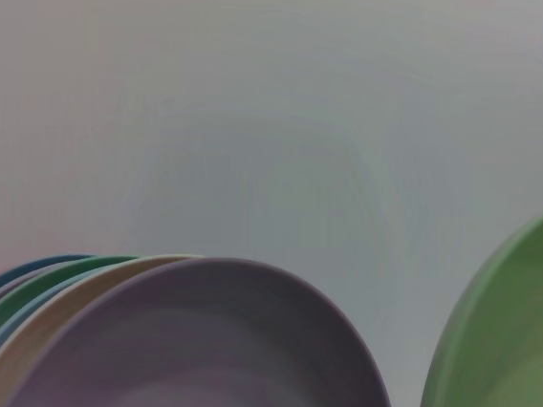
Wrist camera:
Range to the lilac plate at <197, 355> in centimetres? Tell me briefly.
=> 26.2 cm, roughly.
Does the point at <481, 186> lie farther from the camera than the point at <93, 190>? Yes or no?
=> Yes
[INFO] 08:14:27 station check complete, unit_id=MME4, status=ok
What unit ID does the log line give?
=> MME4
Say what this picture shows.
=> It shows a close view of several colourful round dishes, with a dull purple one in front and a green one at the right edge, against a plain pale surface.
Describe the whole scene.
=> Overlapping round dishes fill the lower left, with a dull purple one in front and beige, blue and green rims showing behind it. Part of a light green dish is at the right edge. The rest of the view is a plain greyish surface with soft lighting.
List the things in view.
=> A group of overlapping round dishes in purple, beige, blue and green, a separate green dish, and a plain pale surface.
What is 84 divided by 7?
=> 12
